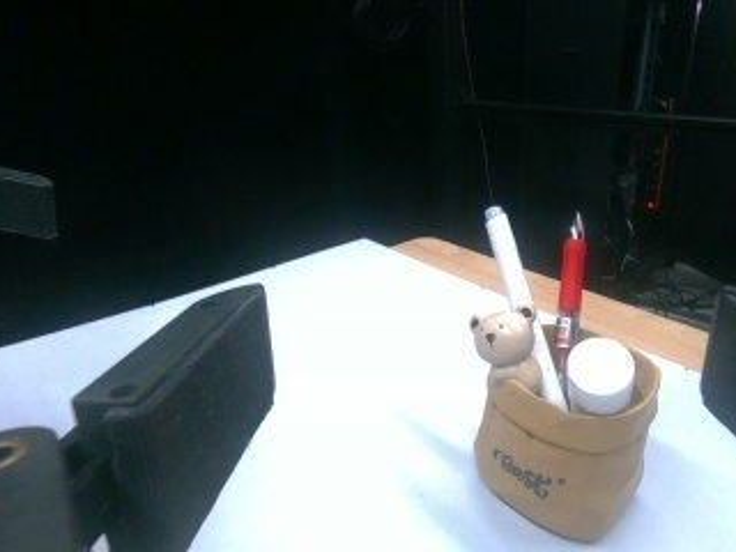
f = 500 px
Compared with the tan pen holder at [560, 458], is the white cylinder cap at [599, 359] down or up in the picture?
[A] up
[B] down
[A] up
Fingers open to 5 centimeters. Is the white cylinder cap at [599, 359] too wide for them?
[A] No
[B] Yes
[A] No
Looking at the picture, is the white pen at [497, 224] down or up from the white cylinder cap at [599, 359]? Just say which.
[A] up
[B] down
[A] up
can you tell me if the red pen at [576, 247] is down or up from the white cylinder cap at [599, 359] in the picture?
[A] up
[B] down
[A] up
